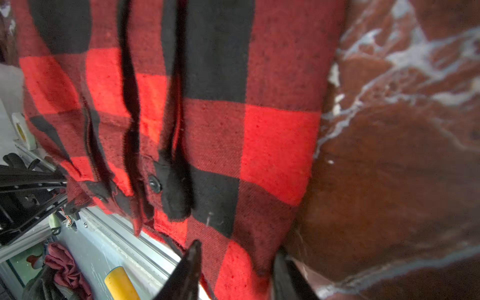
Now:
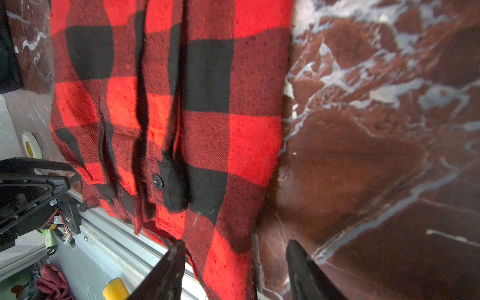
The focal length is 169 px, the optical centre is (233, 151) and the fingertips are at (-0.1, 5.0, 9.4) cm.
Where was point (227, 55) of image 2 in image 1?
[245, 17]
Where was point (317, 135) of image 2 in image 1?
[368, 141]
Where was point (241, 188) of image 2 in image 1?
[258, 201]
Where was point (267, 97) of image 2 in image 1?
[305, 84]
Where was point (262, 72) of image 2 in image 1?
[301, 43]
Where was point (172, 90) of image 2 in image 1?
[169, 69]
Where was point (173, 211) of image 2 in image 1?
[174, 220]
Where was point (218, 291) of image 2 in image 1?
out of view
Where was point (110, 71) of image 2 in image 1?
[88, 41]
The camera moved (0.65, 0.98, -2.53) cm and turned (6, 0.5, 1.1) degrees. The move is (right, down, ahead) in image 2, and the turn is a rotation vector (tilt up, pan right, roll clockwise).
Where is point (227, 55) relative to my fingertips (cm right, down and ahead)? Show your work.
Same point in image 1: (245, 17)
Lens distortion: small
Without the rotation = (245, 17) rotated by (-6, -0.5, -1.1) degrees = (240, 44)
Disparity in x = 240 − 227 = 13 px
Pixels from centre = 240 − 233 = 7 px
Depth = (focal length × move right − pixels from centre × move ahead) ÷ disparity = (169 × 0.65 − 7 × (-2.53)) ÷ 13 = (109.85 − (-17.71)) ÷ 13 = 127.56 ÷ 13 = 9.8 cm
Right of the camera ≈ -0.3 cm
Down from the camera ≈ -5.2 cm
From the fingertips = (right, down, depth) − fingertips = (-0.3, -5.2, 9.8) − (-0.1, 5.0, 9.4) = (-0.2, -10.2, 0.4) cm
If I closed now, would that point be between the fingertips? no
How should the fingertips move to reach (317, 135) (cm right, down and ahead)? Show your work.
Same point in image 1: (368, 141)
Lens distortion: small
Without the rotation = (368, 141) rotated by (-6, -0.5, -1.1) degrees = (365, 156)
Disparity in x = 365 − 317 = 48 px
Pixels from centre = 365 − 233 = 132 px
Depth = (focal length × move right − pixels from centre × move ahead) ÷ disparity = (169 × 0.65 − 132 × (-2.53)) ÷ 48 = (109.85 − (-333.96)) ÷ 48 = 443.81 ÷ 48 = 9.2 cm
Right of the camera = (x − centre x) × depth ÷ focal length = (317 − 233) × 9.2 ÷ 169 = 4.6 cm
Down from the camera = (y − centre y) × depth ÷ focal length = (135 − 151) × 9.2 ÷ 169 = -0.9 cm
From the fingertips = (right, down, depth) − fingertips = (4.6, -0.9, 9.2) − (-0.1, 5.0, 9.4) = (4.7, -5.9, -0.2) cm
If I closed now, would that point be between the fingertips? no
